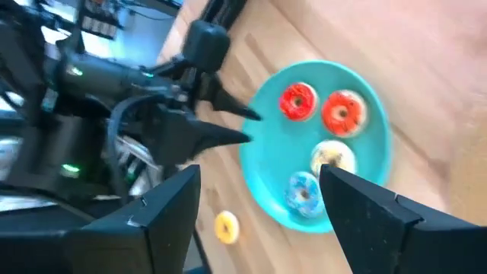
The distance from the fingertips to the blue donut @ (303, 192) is 197 millimetres.
